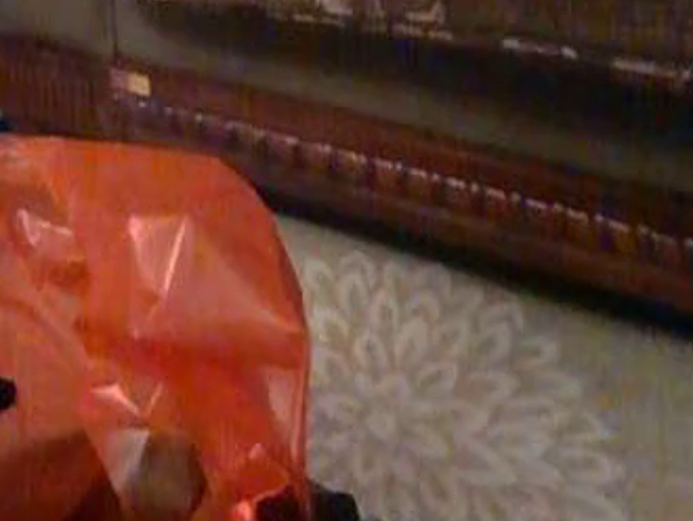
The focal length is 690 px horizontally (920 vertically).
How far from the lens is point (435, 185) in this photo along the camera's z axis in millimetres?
742

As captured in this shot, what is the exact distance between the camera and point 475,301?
82.7cm

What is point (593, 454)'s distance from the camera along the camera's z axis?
68.6 centimetres

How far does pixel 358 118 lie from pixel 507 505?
0.331 metres

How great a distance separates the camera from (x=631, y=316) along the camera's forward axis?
0.823 meters

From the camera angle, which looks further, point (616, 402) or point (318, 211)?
point (318, 211)

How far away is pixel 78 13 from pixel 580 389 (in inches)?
25.67

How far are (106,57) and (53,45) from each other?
80 mm

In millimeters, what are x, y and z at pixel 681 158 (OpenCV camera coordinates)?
(301, -69, 667)

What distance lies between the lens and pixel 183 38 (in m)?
0.772

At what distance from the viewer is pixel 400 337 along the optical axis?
77.8 centimetres

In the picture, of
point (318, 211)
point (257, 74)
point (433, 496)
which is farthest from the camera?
point (318, 211)

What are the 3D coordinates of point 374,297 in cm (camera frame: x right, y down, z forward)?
(3.0, 3.3, 81.9)

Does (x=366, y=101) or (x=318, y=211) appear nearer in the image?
(x=366, y=101)

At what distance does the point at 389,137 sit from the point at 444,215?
0.278 feet

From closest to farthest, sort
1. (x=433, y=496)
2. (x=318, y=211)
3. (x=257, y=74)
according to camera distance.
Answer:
(x=433, y=496)
(x=257, y=74)
(x=318, y=211)

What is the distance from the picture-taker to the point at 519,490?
2.137ft

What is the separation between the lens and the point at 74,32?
0.810 m

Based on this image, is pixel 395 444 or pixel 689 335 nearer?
pixel 395 444

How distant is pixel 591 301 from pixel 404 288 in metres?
0.215

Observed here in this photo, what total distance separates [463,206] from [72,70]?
1.622 ft

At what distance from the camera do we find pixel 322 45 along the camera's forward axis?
0.724m

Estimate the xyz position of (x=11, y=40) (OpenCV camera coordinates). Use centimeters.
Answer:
(-43.7, -21.6, 84.7)
